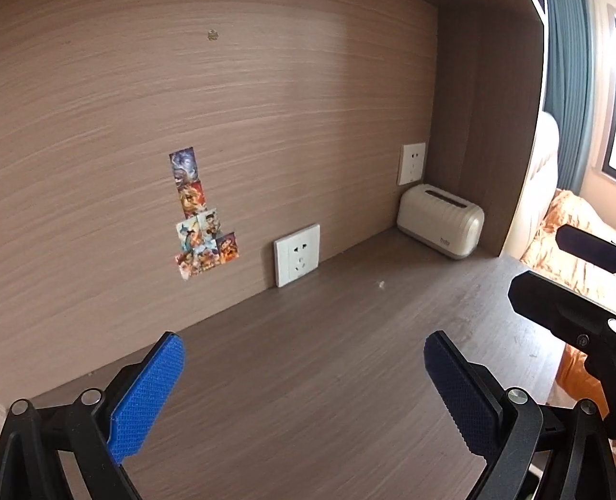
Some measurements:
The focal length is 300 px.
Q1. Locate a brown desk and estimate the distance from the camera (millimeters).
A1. x=301, y=395, 313 mm

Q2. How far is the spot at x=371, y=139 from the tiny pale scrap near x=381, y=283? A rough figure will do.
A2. 244 mm.

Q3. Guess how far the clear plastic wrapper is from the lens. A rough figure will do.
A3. I can't see the clear plastic wrapper here.

